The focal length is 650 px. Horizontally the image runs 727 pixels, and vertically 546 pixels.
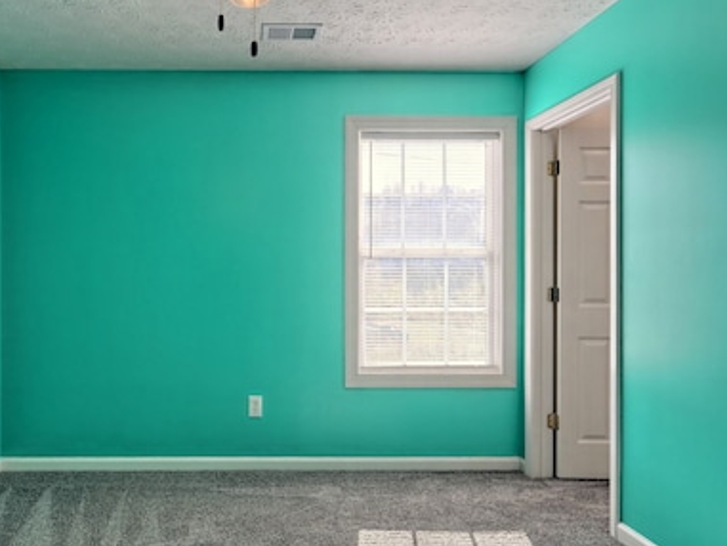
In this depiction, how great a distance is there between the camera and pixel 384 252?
4.10m

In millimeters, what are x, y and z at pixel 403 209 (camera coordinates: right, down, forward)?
(234, -395, 4138)

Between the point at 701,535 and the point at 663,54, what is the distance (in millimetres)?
1871

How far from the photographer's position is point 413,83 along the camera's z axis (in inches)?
161

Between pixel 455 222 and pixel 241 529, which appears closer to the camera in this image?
pixel 241 529

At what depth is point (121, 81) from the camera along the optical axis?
3819mm

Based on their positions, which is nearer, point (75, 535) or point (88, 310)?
point (75, 535)

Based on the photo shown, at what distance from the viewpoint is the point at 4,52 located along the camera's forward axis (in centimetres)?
343

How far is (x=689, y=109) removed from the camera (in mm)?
2682

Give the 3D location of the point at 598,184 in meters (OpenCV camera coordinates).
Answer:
(1.34, -0.51, 4.05)

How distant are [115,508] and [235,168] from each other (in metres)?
2.07

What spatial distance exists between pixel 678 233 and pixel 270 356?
226 cm

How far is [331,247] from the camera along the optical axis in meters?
4.00

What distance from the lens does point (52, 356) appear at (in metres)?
3.73

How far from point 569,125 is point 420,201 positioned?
0.93 metres

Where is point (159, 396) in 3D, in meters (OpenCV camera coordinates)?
(-1.26, 0.76, 3.83)

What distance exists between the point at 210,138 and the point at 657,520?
3016mm

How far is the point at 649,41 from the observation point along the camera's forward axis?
2.93 meters

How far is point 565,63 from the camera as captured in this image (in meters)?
3.65

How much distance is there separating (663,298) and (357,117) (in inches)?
79.8

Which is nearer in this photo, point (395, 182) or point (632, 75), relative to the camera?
point (632, 75)
